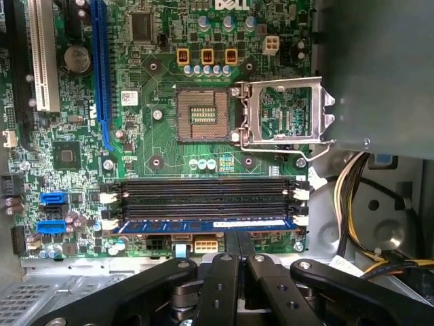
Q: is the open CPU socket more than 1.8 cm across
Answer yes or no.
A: yes
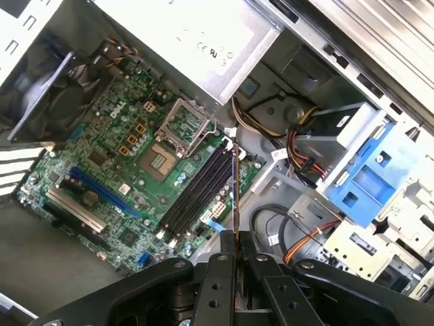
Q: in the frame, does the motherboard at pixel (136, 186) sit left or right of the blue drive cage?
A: left
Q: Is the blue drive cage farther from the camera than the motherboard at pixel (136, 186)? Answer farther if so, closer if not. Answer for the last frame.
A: closer
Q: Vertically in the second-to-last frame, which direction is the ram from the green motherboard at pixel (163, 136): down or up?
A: down
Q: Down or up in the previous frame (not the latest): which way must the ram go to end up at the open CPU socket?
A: up
